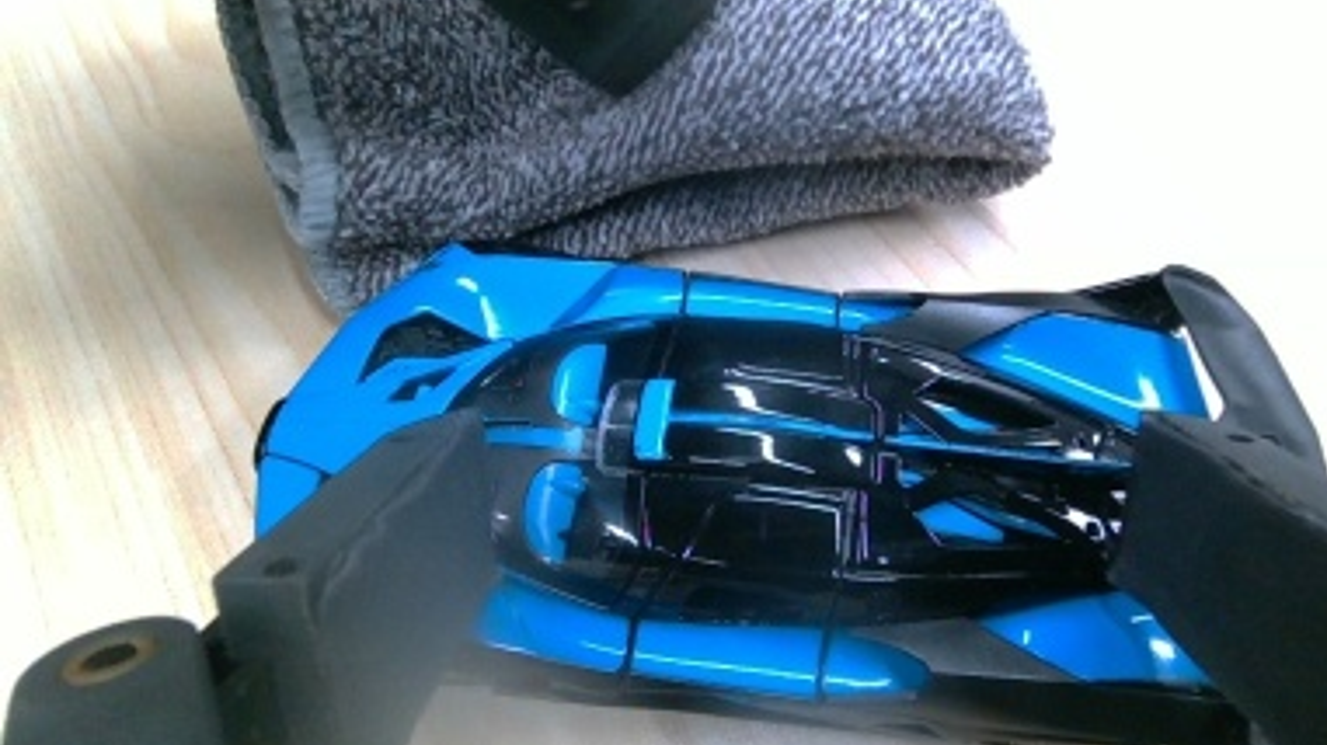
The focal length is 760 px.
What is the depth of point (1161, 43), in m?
0.189
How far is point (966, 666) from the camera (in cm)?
9.1
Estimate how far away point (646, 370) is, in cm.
10.5
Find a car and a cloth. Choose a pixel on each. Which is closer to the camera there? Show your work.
Car: at (767, 478), depth ≈ 9.4 cm
Cloth: at (698, 109), depth ≈ 13.2 cm
Compare the depths: 9.4 < 13.2
Answer: car
